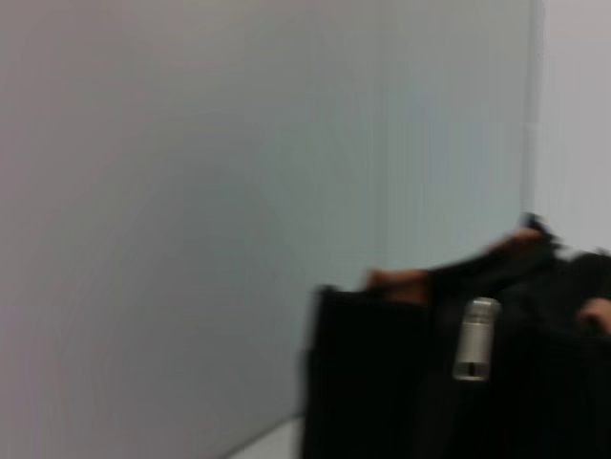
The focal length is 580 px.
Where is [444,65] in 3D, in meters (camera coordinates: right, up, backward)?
(0.156, 0.179, -0.629)

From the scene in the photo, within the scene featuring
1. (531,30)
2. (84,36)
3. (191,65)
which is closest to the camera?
(84,36)

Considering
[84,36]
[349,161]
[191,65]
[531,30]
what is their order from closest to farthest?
[84,36] → [191,65] → [349,161] → [531,30]

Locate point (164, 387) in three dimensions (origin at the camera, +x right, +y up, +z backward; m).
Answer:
(-0.094, -0.109, -0.408)

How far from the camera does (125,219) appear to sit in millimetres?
369

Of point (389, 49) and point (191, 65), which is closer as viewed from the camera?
point (191, 65)

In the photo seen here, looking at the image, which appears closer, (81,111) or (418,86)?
(81,111)

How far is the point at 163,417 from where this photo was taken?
41.1cm

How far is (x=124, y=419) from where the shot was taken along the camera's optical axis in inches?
15.23

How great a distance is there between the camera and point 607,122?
846mm

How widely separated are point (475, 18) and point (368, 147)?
24.1cm

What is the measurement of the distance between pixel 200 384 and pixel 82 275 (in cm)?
13.1

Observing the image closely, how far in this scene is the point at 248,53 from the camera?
42.7 cm

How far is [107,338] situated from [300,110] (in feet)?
0.756

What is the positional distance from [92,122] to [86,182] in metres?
0.035

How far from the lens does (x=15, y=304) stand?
12.84 inches

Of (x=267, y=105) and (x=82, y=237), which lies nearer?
(x=82, y=237)

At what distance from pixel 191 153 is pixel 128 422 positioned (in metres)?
0.185

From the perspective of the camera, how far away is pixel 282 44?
449 mm

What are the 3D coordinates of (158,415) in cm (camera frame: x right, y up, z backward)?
(-9.7, -12.8, -40.8)

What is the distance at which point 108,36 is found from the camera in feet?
1.142

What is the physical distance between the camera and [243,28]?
1.380 feet

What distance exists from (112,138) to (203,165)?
0.233 ft
